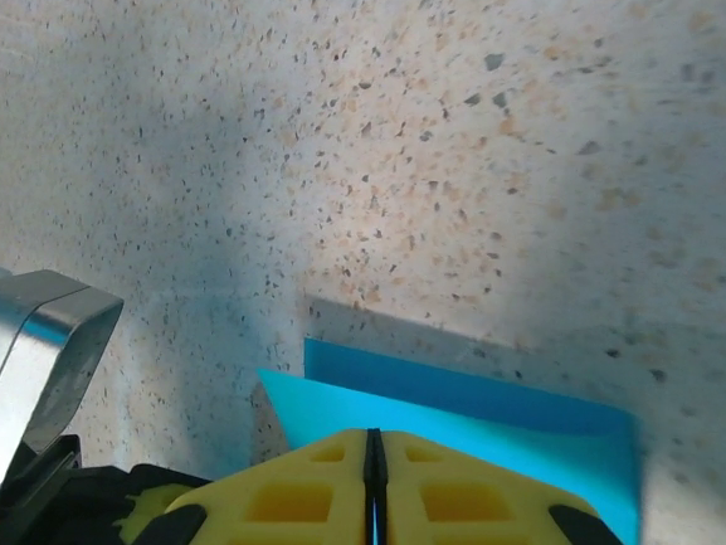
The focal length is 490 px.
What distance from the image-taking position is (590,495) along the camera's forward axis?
0.099 metres

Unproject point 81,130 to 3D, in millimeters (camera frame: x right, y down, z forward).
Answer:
(-152, -77, 265)

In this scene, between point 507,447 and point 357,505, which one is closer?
point 357,505

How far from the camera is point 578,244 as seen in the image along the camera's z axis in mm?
99

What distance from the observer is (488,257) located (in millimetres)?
112

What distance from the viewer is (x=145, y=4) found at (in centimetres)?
20.9

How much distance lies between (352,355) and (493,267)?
2.02 inches

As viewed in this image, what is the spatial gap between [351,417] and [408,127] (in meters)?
0.081

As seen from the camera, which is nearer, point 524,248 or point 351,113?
point 524,248

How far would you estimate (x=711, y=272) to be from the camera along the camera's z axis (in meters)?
0.084

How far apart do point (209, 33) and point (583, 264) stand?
15.4 cm

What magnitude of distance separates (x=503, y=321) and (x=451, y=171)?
0.122 feet

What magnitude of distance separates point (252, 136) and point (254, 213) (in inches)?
1.01

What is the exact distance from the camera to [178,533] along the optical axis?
0.058 m

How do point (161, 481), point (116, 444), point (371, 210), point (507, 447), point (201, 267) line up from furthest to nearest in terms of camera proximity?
point (116, 444), point (201, 267), point (161, 481), point (371, 210), point (507, 447)

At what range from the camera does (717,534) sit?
0.283 feet

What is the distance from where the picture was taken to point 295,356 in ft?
0.522

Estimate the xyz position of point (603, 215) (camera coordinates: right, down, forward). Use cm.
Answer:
(4.7, -1.1, 9.5)

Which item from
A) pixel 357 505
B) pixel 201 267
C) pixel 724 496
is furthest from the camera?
pixel 201 267

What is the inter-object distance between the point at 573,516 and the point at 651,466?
0.044m

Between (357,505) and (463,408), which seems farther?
(463,408)

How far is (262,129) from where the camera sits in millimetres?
162

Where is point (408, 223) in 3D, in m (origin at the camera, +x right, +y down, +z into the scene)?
(0.012, -0.013, 0.126)
